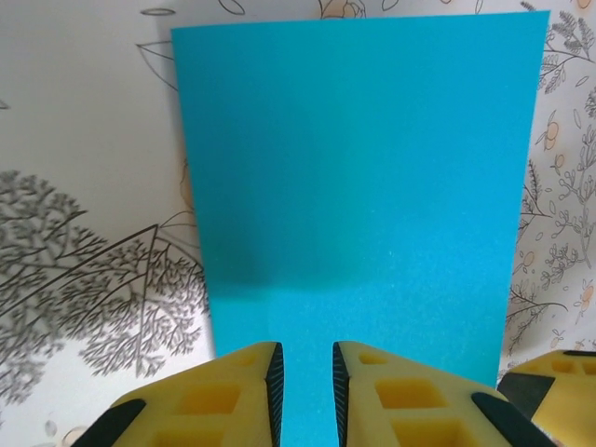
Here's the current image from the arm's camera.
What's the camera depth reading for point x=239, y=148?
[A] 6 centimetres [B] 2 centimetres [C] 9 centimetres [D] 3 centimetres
[C] 9 centimetres
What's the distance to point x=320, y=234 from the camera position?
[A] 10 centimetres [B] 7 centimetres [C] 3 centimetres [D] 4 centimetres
[A] 10 centimetres
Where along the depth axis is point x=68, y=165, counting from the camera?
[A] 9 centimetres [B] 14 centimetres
[A] 9 centimetres
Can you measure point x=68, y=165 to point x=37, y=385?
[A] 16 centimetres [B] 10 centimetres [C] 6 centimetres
[C] 6 centimetres
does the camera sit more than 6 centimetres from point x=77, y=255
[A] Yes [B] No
[A] Yes
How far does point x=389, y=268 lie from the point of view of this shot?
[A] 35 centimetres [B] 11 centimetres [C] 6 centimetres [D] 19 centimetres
[B] 11 centimetres
